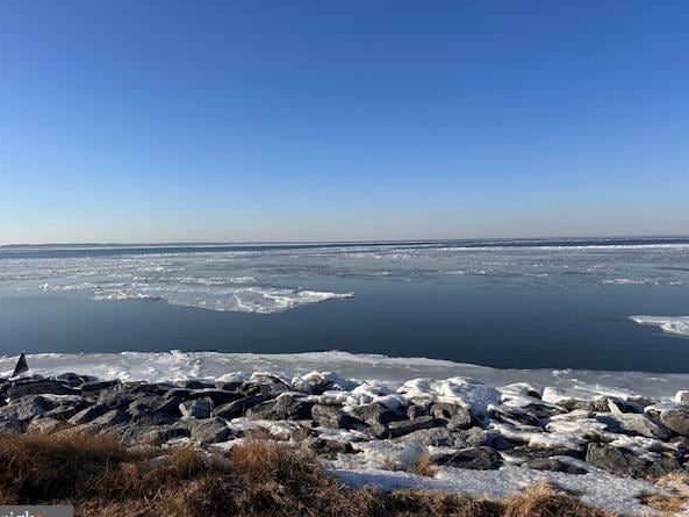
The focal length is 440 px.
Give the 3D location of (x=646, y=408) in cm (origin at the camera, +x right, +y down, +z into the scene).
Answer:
(496, 247, 707)

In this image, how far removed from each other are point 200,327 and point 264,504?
12.1 m

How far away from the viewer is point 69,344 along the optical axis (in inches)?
520

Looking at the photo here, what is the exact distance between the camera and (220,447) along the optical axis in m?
5.16

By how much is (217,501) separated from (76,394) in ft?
20.9

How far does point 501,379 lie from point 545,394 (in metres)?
1.24

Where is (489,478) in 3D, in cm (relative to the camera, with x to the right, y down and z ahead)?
(147, 223, 439)

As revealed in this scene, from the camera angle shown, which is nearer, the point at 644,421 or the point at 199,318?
the point at 644,421

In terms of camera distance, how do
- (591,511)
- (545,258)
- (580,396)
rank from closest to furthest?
(591,511) → (580,396) → (545,258)

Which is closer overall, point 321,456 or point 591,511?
point 591,511

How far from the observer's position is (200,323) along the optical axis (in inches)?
612

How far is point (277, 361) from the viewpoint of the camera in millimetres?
10862

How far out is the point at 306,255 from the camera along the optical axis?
6371 centimetres

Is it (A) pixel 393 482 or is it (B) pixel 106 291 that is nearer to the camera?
(A) pixel 393 482

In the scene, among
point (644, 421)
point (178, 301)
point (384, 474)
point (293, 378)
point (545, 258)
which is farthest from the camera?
point (545, 258)

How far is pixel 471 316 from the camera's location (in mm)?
15236

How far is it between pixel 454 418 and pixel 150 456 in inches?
167

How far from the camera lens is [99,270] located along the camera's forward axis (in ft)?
127

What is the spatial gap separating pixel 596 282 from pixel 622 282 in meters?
1.16

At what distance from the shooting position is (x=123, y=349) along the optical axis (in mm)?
12642

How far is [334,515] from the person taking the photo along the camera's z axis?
3.59 metres

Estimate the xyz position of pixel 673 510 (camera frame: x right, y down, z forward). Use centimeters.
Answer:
(283, 218, 370)

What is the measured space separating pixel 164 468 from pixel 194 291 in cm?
1986
